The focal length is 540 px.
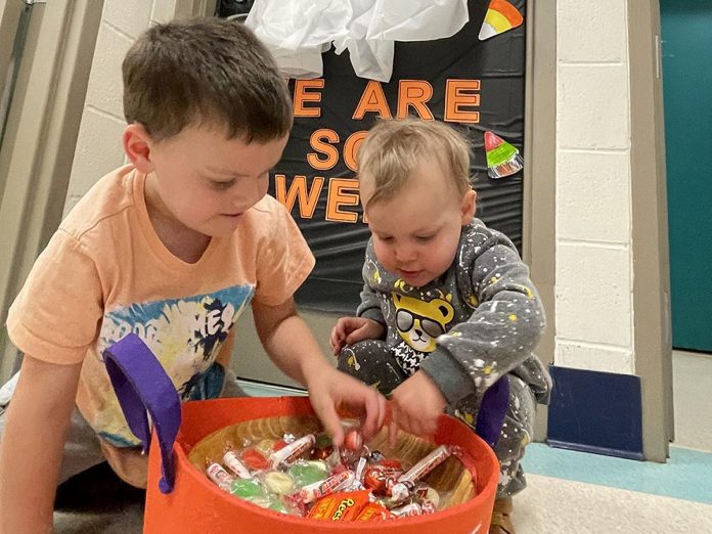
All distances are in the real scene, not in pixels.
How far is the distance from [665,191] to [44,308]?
3.75 feet

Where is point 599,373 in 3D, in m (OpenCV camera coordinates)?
(0.48, 0.21, 1.08)

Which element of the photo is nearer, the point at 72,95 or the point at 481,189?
the point at 72,95

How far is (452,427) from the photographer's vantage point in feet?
1.80

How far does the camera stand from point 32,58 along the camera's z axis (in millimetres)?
1052

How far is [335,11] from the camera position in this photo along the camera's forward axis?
4.27ft

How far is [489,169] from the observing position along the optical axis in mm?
1234

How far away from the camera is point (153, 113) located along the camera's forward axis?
0.50 m

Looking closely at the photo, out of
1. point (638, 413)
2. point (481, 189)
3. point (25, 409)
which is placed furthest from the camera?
point (481, 189)

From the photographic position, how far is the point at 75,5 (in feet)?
3.51

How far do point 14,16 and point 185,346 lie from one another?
817 millimetres

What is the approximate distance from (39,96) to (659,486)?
1318 mm

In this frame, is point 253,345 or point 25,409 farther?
point 253,345

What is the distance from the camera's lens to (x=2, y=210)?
101 cm

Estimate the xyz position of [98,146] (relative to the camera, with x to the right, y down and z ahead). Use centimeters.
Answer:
(-54, -25, 115)

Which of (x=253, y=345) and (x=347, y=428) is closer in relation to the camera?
(x=347, y=428)

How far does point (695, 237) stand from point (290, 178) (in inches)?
80.1

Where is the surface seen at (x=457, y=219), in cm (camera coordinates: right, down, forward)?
(13, -6, 69)

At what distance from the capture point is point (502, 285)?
62 centimetres

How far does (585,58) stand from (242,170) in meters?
0.96

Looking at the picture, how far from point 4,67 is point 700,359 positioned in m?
2.61

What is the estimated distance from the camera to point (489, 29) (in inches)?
49.6

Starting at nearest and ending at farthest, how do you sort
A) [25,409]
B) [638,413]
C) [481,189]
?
[25,409] → [638,413] → [481,189]
